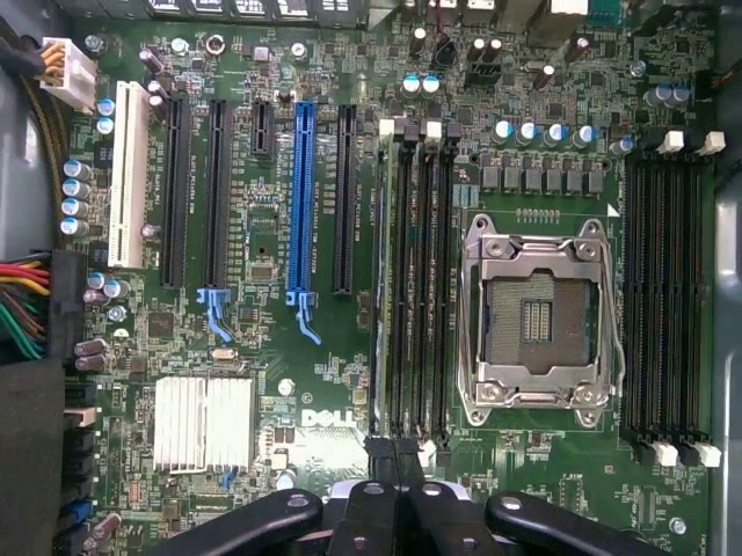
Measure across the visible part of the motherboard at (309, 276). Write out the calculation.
Physical span ≈ 30.5 cm
Endpoints: (89, 275), (709, 278)
Apparent span = sqrt((709 - 89)^2 + (278 - 275)^2) = 620 px
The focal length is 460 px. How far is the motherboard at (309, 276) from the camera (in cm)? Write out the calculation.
Distance = focal length * physical span / apparent span = 460 * 30.5 / 620 = 22.6 cm
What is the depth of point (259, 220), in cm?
22.4
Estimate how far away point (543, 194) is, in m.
0.228
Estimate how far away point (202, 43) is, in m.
0.225
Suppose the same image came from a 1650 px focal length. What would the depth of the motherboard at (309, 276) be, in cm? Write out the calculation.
Distance = focal length * physical span / apparent span = 1650 * 30.5 / 620 = 81.2 cm
